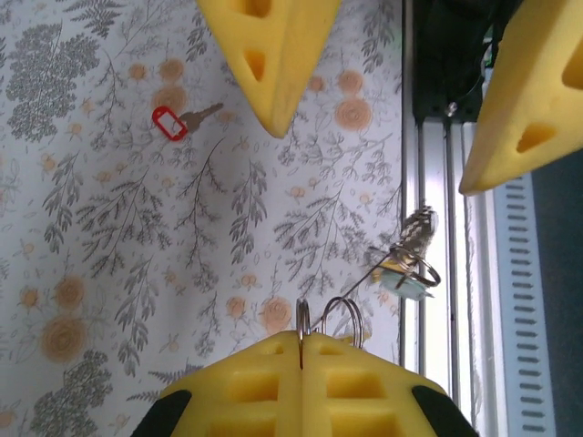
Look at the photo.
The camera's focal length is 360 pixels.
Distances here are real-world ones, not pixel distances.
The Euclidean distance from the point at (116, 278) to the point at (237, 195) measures 6 inches.
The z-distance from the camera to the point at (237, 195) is 14 inches.
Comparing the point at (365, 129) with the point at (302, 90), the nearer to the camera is the point at (302, 90).
